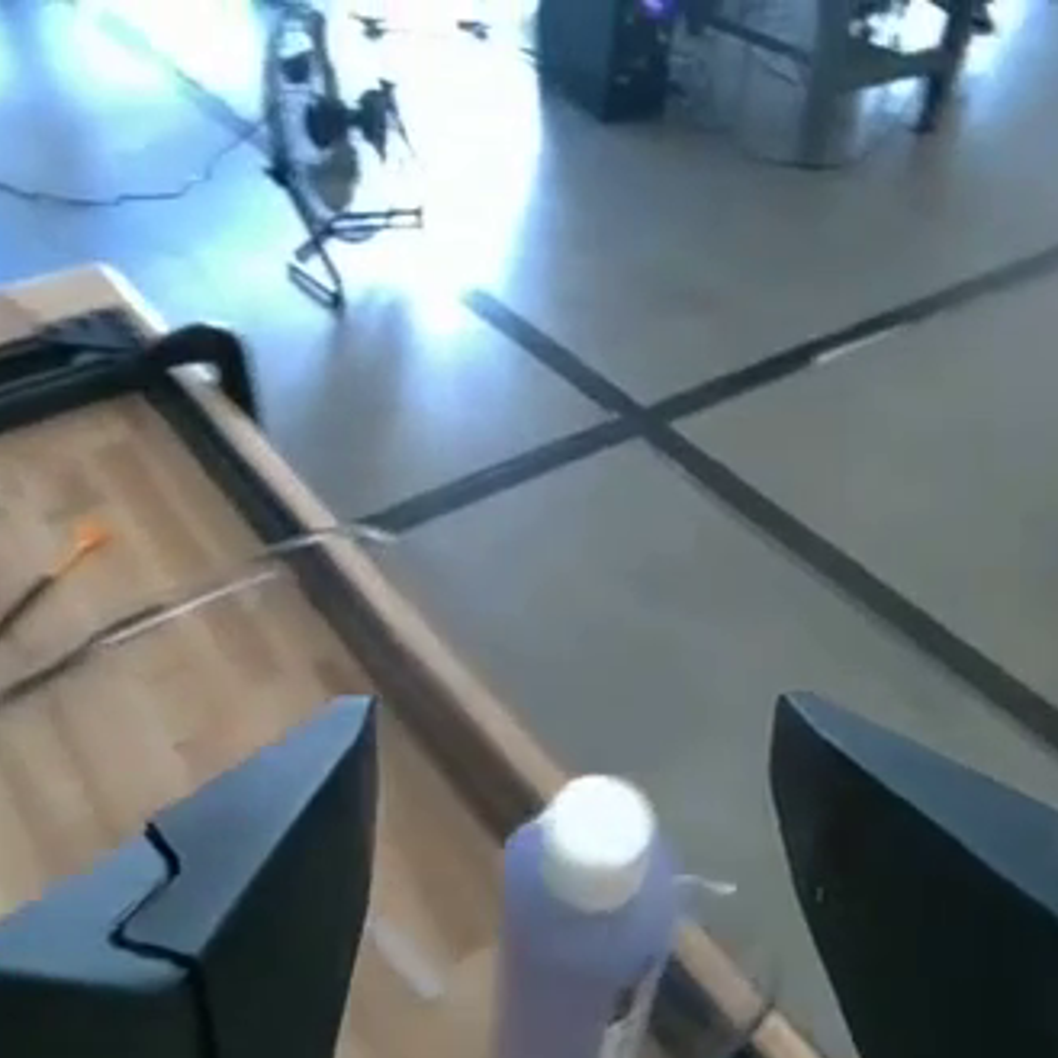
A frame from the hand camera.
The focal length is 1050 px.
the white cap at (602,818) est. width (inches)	1
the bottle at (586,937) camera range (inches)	11
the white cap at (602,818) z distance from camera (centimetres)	27
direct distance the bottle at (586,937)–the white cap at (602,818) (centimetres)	3
